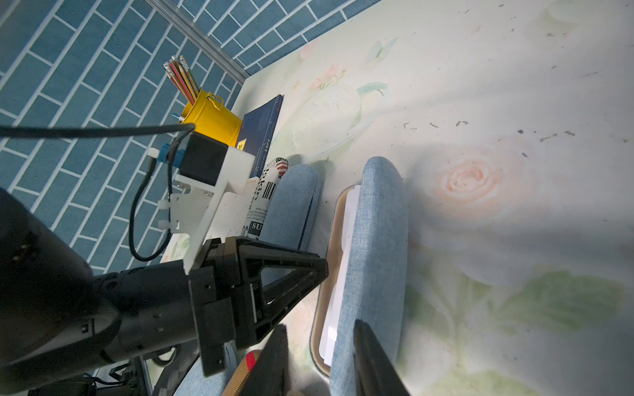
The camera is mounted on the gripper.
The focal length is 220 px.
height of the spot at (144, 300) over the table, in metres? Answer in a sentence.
Measured up from the table, the spot at (144, 300) is at 0.147 m.
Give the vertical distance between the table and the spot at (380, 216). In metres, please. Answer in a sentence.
The spot at (380, 216) is 0.079 m above the table.
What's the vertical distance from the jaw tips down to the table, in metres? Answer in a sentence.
To bring its tips level with the table, the hand must descend 0.113 m.
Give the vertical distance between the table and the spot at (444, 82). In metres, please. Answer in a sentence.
Measured up from the table, the spot at (444, 82) is at 0.000 m.
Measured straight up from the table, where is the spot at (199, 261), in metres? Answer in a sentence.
Relative to the table, the height of the spot at (199, 261) is 0.133 m.
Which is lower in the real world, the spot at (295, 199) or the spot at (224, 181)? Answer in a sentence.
Of the spot at (295, 199) and the spot at (224, 181), the spot at (295, 199) is lower.
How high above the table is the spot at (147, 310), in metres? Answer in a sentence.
The spot at (147, 310) is 0.144 m above the table.
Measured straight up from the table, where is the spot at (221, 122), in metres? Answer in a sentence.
Relative to the table, the height of the spot at (221, 122) is 0.055 m.
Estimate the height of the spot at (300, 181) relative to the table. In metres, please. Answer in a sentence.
Relative to the table, the height of the spot at (300, 181) is 0.035 m.
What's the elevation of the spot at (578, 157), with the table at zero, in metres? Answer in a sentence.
The spot at (578, 157) is 0.000 m above the table.
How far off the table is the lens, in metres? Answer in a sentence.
The lens's height over the table is 0.198 m.
